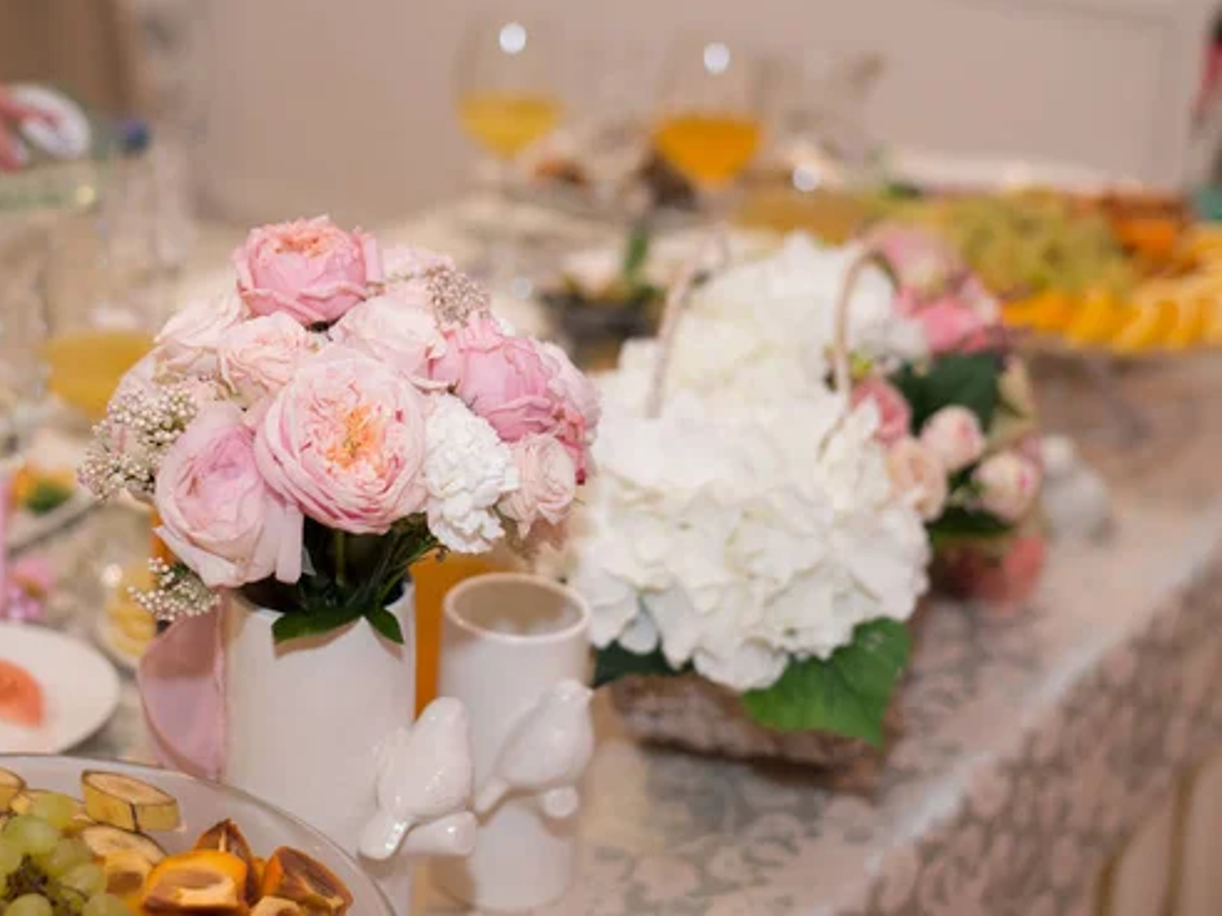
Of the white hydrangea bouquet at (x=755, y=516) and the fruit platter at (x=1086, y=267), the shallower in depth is the white hydrangea bouquet.
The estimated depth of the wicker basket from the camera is 1.4 meters.
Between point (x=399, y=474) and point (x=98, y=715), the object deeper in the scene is point (x=98, y=715).
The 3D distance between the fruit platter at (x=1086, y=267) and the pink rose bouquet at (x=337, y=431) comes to 1.0 meters.
